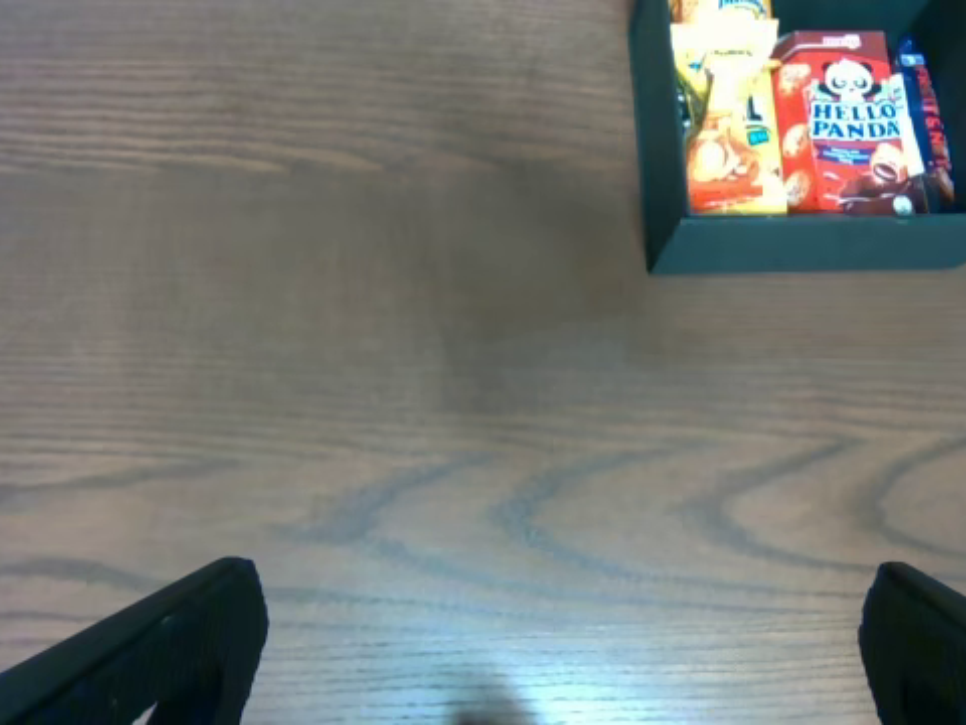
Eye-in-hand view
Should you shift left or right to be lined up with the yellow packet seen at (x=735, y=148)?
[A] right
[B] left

A

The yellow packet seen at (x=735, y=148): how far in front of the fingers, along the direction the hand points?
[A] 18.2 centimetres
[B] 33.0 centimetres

B

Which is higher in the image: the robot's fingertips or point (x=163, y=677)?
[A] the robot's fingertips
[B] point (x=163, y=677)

A

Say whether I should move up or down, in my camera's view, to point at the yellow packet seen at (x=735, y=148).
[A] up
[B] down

A

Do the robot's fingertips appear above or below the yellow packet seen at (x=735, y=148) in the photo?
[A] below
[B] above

A

